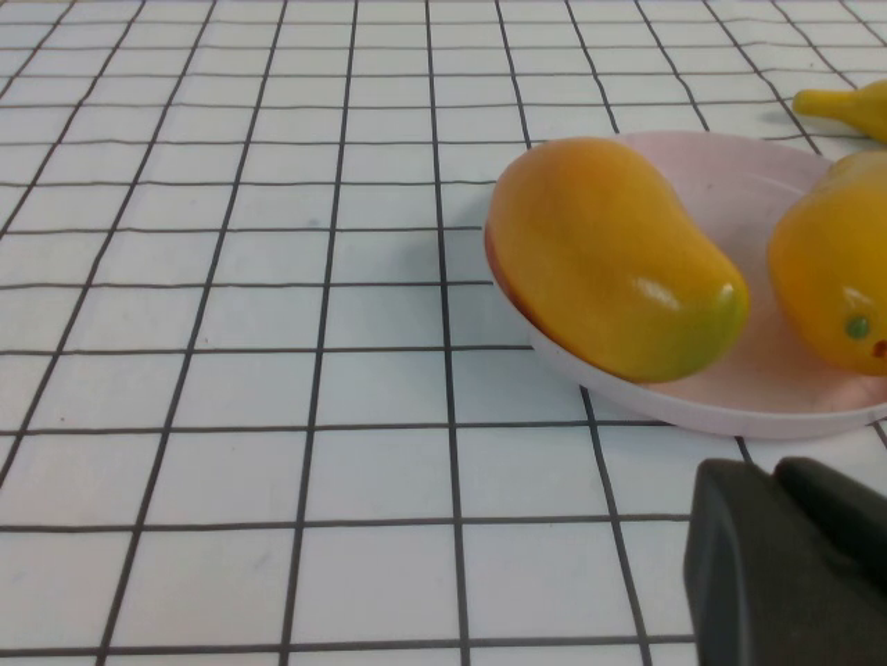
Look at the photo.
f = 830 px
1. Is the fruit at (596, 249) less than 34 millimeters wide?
no
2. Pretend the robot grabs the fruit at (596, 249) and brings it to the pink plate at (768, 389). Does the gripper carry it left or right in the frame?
right
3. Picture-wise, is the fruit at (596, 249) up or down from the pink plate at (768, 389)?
up
